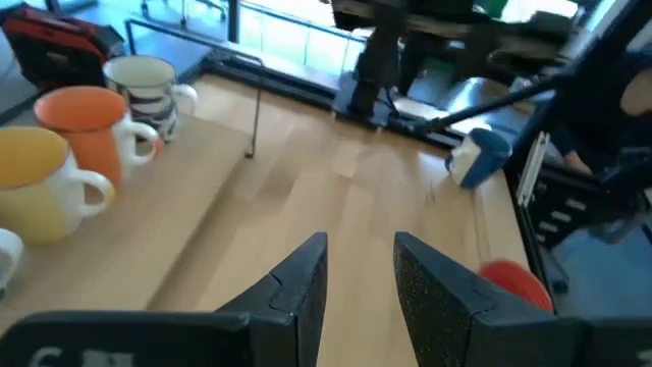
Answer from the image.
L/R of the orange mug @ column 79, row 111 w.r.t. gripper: left
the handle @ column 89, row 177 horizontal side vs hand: left
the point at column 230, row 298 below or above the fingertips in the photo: below
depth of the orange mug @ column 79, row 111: 37.7 centimetres
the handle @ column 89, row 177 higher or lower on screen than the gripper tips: higher
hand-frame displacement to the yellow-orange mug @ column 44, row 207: 28.1 centimetres to the left, 6.9 centimetres down, 18.7 centimetres forward
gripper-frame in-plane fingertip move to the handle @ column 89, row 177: 24.9 centimetres to the left, 4.7 centimetres down
